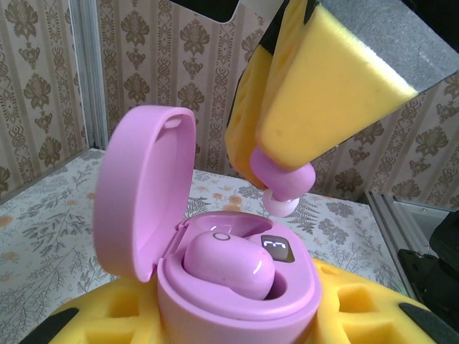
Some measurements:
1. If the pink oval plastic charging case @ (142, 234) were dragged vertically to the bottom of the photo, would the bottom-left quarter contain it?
Yes.
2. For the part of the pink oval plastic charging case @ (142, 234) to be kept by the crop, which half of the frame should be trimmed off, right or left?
Right.
